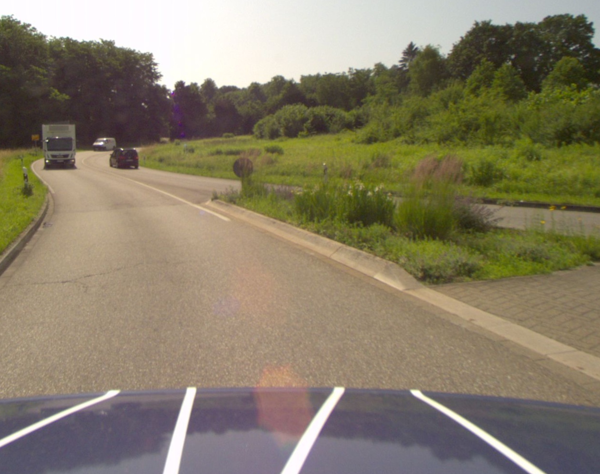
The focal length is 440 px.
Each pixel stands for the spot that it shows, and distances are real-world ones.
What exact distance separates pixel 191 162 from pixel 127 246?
84.5ft

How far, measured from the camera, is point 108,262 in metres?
6.52

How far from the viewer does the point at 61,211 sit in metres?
11.6

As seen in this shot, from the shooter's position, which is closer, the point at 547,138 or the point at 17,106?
the point at 547,138

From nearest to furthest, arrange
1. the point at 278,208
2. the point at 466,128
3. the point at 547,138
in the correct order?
the point at 278,208, the point at 547,138, the point at 466,128

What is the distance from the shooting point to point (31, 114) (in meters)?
59.2

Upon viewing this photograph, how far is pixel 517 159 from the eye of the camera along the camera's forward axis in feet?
61.3

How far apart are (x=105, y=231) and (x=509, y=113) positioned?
2814cm

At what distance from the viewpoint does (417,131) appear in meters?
35.6

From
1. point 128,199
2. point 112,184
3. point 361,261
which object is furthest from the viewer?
point 112,184

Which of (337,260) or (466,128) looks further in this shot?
(466,128)

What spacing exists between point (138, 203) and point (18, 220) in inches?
185

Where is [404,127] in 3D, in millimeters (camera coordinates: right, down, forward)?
(7445, -8398, 35166)

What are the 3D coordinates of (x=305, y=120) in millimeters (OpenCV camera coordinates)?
(291, -13981, 52716)

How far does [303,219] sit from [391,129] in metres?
28.4

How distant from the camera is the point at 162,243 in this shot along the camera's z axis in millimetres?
7881

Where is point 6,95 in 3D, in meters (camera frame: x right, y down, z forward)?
(-43.83, -20.60, 55.13)

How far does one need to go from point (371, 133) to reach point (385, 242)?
30467 mm

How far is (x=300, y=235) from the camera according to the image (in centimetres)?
781

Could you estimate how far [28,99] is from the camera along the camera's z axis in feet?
189

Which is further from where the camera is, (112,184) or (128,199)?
(112,184)

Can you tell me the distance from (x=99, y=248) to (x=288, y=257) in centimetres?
349

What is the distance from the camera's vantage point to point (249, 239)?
8.17 m
